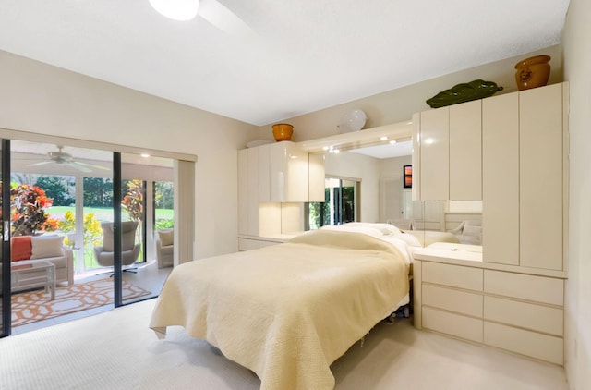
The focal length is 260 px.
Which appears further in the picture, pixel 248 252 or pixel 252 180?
pixel 252 180

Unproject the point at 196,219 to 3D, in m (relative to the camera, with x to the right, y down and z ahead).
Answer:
(-1.39, 0.34, 3.67)

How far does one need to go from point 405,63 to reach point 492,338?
2506mm

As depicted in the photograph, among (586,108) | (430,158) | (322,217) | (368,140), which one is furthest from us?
(322,217)

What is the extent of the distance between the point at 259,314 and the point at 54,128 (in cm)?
274

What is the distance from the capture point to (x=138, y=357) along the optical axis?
2045 millimetres

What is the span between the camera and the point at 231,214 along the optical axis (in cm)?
414

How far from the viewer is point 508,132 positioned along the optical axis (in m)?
2.08

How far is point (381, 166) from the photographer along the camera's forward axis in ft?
10.8

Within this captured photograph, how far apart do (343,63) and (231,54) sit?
106cm

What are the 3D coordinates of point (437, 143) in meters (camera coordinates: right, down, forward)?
(1.32, -0.48, 2.44)

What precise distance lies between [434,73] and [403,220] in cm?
161

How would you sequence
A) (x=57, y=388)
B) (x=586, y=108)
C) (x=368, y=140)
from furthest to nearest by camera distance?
(x=368, y=140) > (x=57, y=388) > (x=586, y=108)

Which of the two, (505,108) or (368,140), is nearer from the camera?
(505,108)

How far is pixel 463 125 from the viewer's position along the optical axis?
7.54 ft

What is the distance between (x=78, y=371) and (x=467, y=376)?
2.72 m

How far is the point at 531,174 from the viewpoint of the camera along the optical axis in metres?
1.98

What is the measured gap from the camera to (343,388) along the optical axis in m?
1.69

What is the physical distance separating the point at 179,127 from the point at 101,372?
273 cm

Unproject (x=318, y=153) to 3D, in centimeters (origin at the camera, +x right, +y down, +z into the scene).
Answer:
(34, -62, 393)

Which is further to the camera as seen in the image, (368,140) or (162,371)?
(368,140)

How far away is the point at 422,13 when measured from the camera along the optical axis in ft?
6.04

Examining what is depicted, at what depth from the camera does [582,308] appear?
1.38 meters
